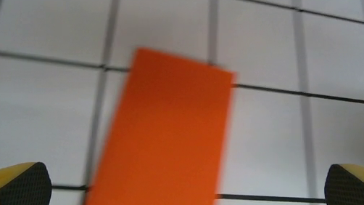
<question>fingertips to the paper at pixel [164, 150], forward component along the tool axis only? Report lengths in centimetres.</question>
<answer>11.7 centimetres along the approach axis.</answer>
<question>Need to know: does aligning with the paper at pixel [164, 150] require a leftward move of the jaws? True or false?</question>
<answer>True</answer>
